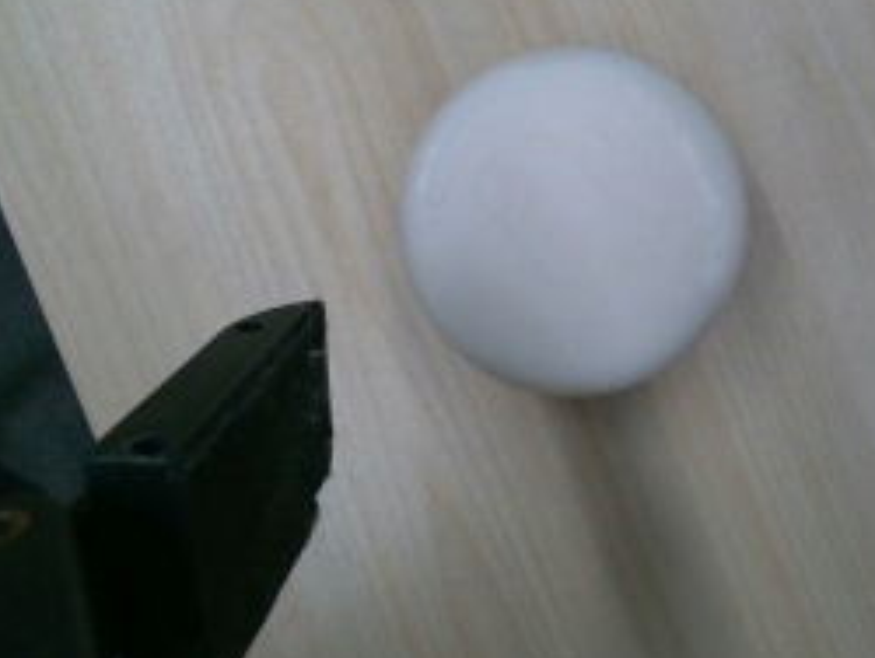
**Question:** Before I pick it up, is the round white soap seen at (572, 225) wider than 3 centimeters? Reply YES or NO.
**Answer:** YES.

